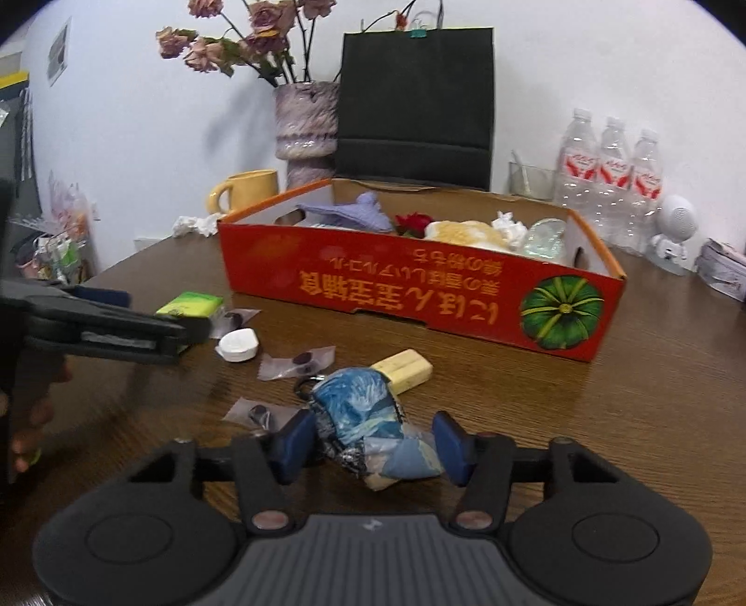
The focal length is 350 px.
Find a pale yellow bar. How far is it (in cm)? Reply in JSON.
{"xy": [406, 368], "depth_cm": 20.2}
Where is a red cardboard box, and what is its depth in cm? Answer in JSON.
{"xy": [420, 299], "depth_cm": 24.4}
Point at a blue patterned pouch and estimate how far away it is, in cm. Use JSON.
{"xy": [359, 410], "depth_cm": 13.7}
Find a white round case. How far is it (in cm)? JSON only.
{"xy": [238, 345], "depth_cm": 22.2}
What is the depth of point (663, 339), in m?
0.252
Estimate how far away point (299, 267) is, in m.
0.266
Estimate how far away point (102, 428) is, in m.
0.167
